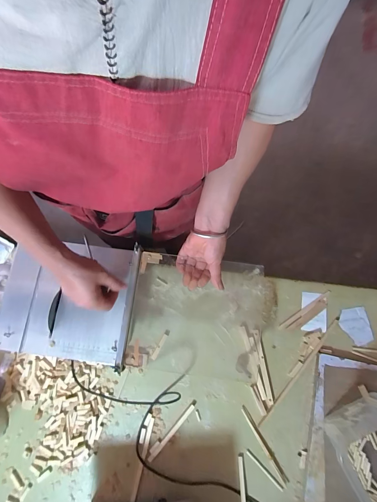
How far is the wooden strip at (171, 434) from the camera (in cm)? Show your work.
Edges: (196, 402), (147, 460)
Physical size ≈ 16.4 cm
Apparent size = sqrt((196 - 147)^2 + (460 - 402)^2) = 76 px
Focal length ≈ 260 px
Depth = focal length * physical size / apparent size = 260 * 16.4 / 76 = 56.1 cm
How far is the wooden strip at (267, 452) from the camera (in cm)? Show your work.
Edges: (244, 405), (285, 487)
Physical size ≈ 19.7 cm
Apparent size = sqrt((285 - 244)^2 + (487 - 405)^2) = 92 px
Depth = focal length * physical size / apparent size = 260 * 19.7 / 92 = 55.7 cm
